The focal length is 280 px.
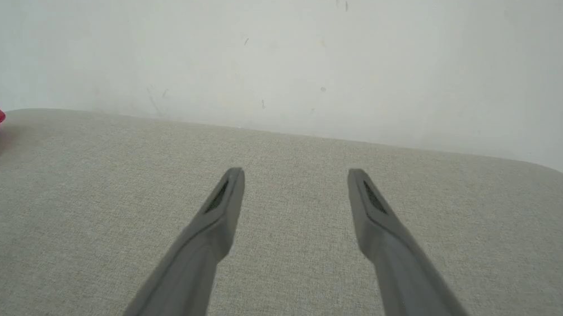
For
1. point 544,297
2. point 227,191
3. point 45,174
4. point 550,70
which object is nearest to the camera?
point 227,191

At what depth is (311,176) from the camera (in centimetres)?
36.4

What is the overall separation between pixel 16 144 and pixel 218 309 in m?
0.43

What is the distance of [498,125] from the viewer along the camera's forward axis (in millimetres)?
508

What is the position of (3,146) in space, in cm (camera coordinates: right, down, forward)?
(-41.9, -1.7, 42.0)

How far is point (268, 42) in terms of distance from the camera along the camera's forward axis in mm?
509

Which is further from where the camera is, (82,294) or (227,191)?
(82,294)

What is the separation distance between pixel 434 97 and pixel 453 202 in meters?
0.26

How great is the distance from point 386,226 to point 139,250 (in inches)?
10.17

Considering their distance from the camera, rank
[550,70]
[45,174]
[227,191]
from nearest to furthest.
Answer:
[227,191]
[45,174]
[550,70]

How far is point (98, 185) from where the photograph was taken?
338mm

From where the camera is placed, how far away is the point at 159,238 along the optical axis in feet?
0.92

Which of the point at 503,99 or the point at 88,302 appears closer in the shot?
the point at 88,302

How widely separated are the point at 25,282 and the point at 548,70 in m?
0.76

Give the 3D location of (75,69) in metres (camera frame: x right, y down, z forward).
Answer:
(-0.477, -0.205, 0.641)

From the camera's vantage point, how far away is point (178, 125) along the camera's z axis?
0.49m

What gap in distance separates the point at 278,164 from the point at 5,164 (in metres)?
0.37

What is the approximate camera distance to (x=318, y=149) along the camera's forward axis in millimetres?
426

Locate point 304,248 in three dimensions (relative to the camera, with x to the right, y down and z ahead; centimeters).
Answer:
(2.2, 8.7, 27.2)

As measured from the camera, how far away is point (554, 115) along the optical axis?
47.3cm

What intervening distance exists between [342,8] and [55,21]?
59.8 cm

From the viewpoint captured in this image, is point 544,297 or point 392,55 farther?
point 392,55

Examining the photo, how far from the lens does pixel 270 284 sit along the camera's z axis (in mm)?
245
